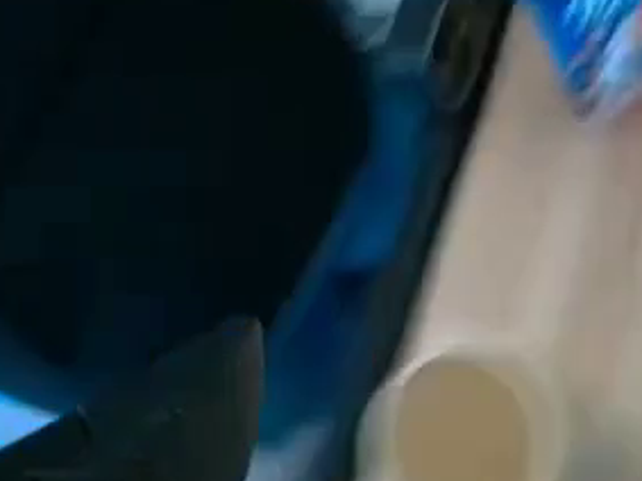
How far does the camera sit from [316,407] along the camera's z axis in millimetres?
366

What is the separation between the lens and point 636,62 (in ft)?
0.963

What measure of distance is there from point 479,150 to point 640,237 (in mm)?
93

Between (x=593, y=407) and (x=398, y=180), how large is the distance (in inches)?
6.04

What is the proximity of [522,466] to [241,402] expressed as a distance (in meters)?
0.133

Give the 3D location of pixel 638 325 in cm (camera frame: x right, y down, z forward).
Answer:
(13.5, 3.6, 30.1)

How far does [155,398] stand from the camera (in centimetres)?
8.0

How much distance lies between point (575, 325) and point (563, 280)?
0.022 meters

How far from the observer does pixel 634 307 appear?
304mm

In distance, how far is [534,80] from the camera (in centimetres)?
36.3

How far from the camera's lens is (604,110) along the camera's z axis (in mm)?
318

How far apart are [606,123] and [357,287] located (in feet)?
0.480

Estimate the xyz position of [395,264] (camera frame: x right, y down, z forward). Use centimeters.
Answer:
(3.8, 1.2, 36.9)

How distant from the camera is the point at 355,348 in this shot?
0.364 meters

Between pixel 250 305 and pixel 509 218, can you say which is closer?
pixel 509 218

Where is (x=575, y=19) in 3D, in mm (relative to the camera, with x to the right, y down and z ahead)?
(94, -82, 263)

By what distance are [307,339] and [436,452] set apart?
0.563 ft

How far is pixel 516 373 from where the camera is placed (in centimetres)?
21.1

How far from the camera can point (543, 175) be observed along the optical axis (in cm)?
34.5
